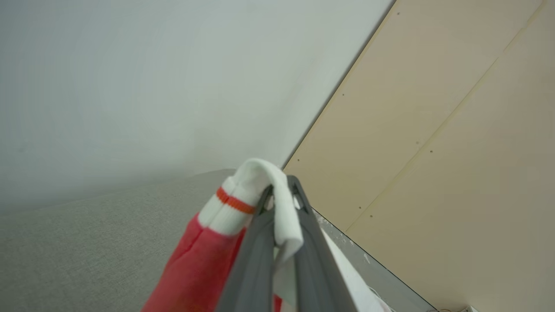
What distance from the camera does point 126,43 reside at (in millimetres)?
354

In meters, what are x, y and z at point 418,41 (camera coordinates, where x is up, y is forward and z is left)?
(0.481, 0.804, -0.547)

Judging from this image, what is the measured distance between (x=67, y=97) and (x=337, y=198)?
88.0cm

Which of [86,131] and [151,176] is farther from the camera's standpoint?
[151,176]

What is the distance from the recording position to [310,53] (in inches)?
32.55

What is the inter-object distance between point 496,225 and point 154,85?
112.5 cm

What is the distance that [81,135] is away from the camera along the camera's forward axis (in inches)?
14.80

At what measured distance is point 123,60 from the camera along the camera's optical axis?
364 mm

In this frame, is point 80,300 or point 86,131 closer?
point 80,300

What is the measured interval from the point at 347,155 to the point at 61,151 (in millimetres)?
890

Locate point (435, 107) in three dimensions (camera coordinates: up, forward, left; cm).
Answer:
(21.7, 78.1, -59.5)

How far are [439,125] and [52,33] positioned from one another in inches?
41.48

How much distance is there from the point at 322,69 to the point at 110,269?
3.302ft

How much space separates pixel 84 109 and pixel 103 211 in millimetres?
184

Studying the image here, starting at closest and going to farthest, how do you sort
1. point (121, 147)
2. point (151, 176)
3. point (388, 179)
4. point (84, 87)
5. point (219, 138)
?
point (84, 87) → point (121, 147) → point (151, 176) → point (219, 138) → point (388, 179)

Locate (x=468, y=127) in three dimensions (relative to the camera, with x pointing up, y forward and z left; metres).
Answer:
(0.131, 0.723, -0.673)

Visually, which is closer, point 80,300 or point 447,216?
point 80,300

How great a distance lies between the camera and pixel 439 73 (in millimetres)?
766

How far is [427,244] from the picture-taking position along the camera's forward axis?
825mm

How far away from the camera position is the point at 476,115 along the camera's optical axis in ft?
2.333

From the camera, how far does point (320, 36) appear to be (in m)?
0.810

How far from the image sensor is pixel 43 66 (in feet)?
0.931

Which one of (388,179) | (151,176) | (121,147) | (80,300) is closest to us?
(80,300)
